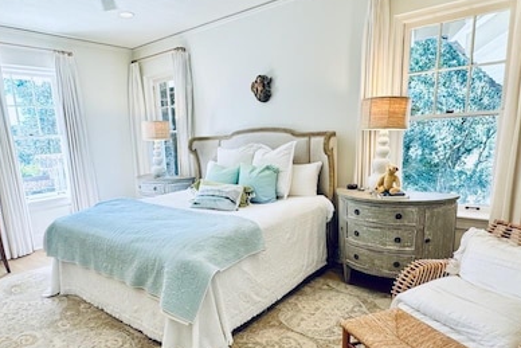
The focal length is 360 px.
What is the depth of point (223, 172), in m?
3.619
